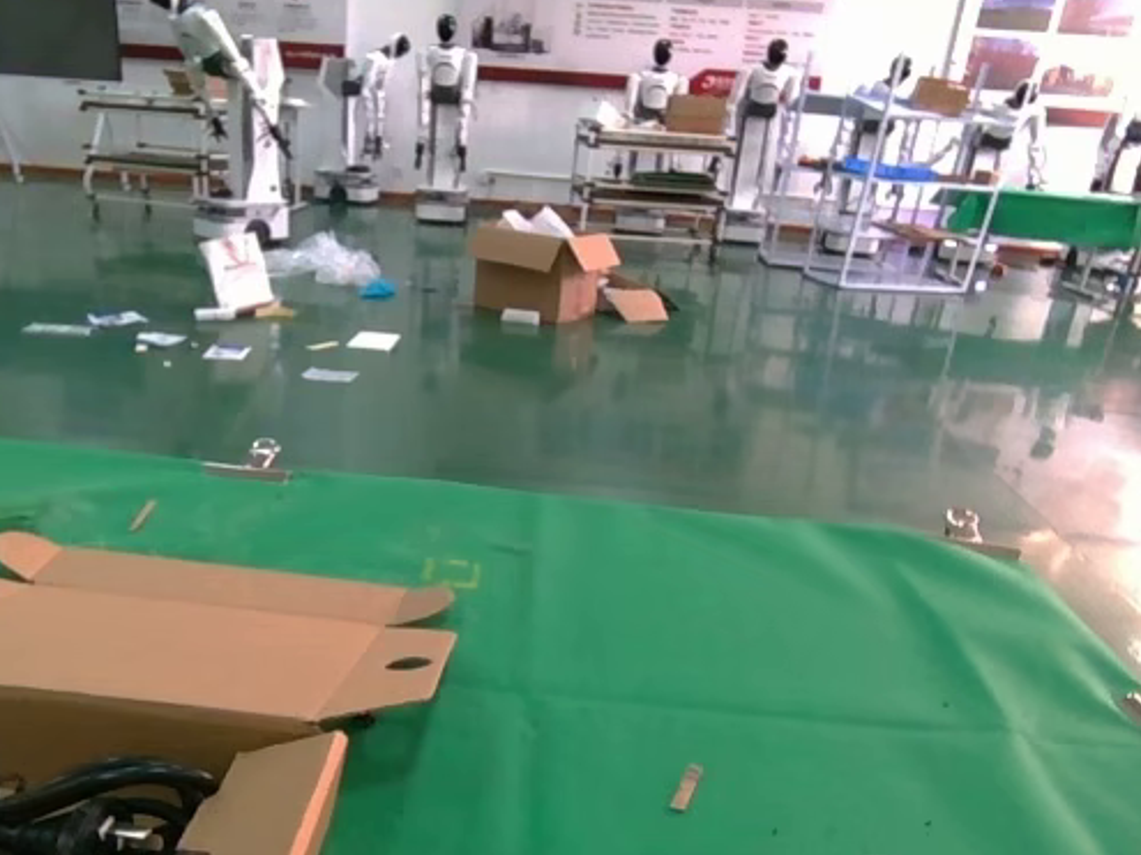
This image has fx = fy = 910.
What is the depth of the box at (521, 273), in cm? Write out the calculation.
Real size ≈ 55.1 cm
Endpoints: (478, 269), (597, 282)
Size in pixels = √((597 − 478)² + (282 − 269)²) = 120 px
Distance from the camera = focal length × real size / size in pixels = 910 × 55.1 / 120 = 417.8 cm
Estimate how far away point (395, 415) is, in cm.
302.9
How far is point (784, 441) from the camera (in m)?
3.020
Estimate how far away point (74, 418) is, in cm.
283.4
